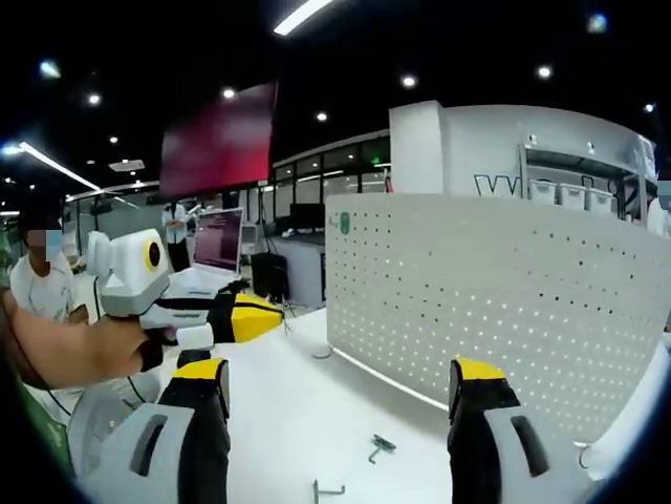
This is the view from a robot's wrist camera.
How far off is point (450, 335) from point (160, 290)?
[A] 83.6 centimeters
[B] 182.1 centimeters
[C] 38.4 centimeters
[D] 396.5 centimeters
C
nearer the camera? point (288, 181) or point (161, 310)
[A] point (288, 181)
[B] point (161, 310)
B
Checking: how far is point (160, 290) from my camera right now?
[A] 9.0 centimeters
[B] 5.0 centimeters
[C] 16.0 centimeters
C
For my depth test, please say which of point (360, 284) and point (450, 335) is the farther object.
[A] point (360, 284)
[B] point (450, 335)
A
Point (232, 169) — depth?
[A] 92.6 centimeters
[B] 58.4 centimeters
B
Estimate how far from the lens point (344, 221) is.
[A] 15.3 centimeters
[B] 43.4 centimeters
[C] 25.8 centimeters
B
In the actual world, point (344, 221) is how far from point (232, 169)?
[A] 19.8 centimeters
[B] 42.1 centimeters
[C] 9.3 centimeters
B
